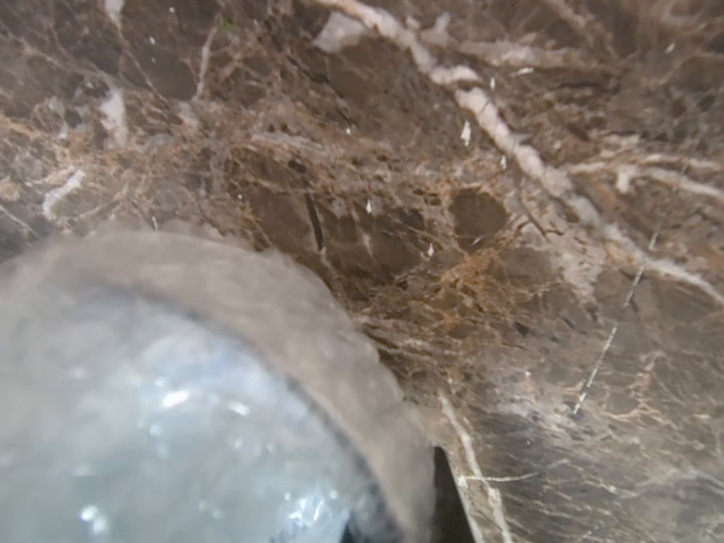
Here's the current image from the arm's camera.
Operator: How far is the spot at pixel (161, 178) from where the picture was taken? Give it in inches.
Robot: 4.9 inches
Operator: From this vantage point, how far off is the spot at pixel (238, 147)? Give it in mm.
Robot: 114 millimetres
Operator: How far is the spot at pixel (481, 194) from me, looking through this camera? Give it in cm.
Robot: 9.9 centimetres
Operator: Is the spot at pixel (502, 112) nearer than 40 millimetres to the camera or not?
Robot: nope
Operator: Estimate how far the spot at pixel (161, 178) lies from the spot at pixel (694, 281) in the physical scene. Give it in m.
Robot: 0.162 metres
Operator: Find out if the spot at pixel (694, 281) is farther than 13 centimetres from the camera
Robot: nope
